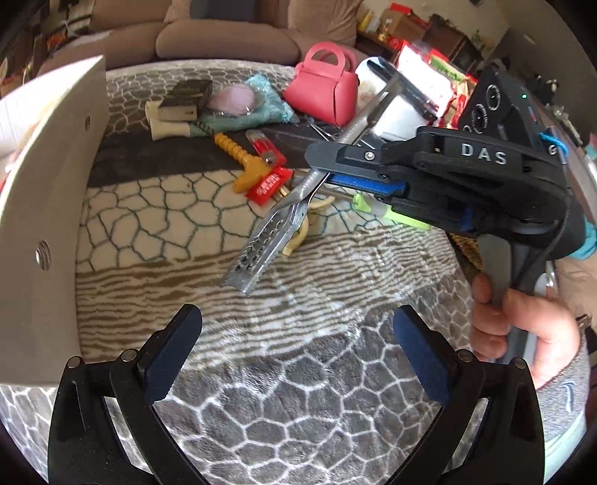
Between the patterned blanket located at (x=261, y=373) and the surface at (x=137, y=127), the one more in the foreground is the patterned blanket located at (x=261, y=373).
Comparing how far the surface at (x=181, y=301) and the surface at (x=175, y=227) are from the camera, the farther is the surface at (x=175, y=227).
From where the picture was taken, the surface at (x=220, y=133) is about 22.9 centimeters away.
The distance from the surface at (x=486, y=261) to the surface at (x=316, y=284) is 13.6 centimeters.
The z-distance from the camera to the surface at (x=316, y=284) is 19.4 centimeters.
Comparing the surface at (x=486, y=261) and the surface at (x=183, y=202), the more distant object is the surface at (x=183, y=202).
